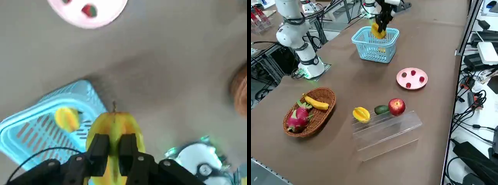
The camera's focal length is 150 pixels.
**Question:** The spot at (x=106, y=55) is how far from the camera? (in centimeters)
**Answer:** 43.1 cm

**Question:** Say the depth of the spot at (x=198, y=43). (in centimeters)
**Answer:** 43.7 cm

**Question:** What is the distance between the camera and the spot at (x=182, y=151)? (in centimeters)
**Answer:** 64.5 cm

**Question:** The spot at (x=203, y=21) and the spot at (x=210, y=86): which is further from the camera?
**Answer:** the spot at (x=210, y=86)

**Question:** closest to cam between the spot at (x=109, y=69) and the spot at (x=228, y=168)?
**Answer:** the spot at (x=109, y=69)

